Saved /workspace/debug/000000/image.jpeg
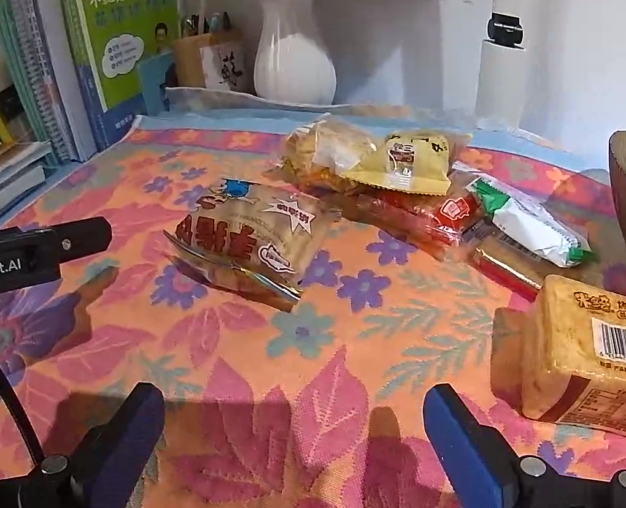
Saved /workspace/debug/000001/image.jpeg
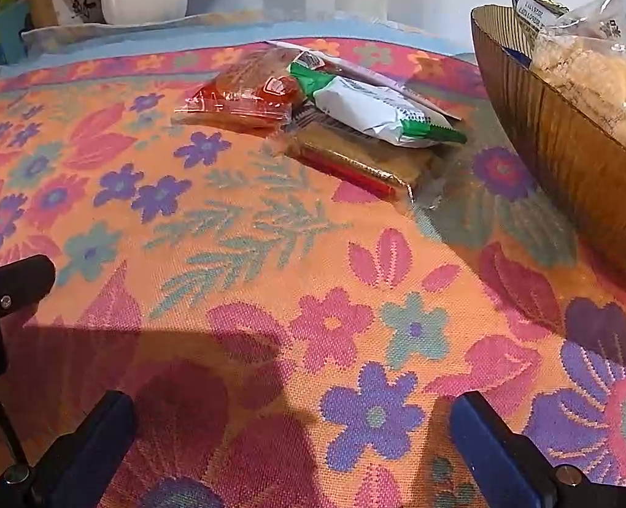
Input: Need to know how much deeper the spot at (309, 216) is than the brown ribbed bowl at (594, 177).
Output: 0.06 meters
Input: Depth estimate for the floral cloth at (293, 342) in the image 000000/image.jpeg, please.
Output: 0.17 meters
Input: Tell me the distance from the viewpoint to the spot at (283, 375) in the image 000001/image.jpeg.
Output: 0.12 meters
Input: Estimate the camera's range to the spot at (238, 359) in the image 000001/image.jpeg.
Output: 0.12 meters
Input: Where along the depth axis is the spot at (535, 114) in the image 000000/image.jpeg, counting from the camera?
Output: 0.37 meters
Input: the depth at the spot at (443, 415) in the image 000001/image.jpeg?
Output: 0.11 meters
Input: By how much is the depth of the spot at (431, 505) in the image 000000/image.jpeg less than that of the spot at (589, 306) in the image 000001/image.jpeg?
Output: 0.02 meters
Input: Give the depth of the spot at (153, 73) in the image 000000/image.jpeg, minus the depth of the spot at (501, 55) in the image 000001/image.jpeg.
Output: 0.33 meters
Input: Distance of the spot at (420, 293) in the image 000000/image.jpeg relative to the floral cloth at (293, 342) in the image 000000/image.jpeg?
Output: 0.07 meters
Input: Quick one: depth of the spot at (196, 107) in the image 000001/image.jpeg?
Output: 0.20 meters
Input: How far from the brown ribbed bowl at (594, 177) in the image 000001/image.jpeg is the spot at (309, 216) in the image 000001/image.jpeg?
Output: 0.11 meters
